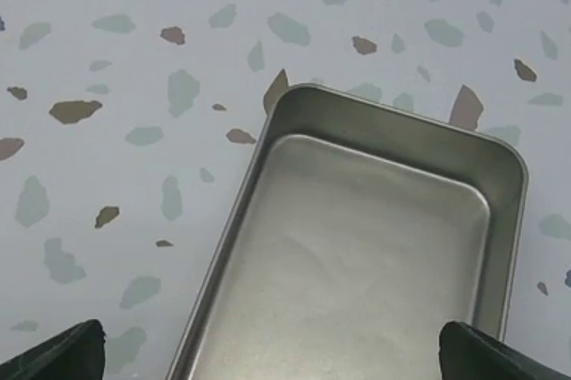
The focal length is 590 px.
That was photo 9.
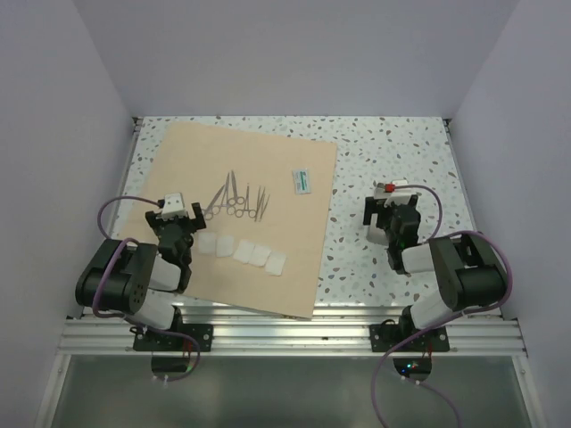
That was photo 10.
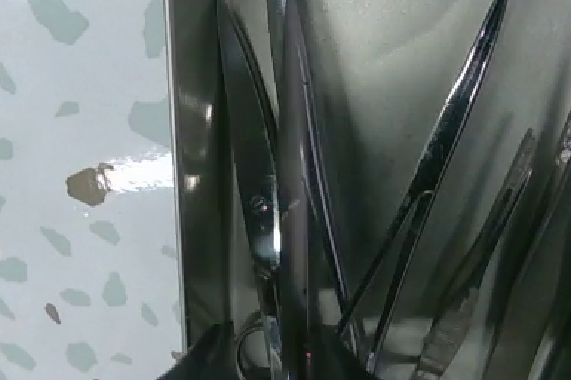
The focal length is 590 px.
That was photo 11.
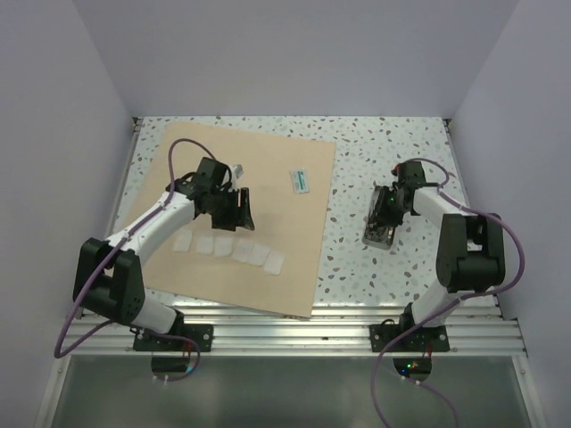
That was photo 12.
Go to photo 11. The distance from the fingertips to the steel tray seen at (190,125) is 5.6 cm.
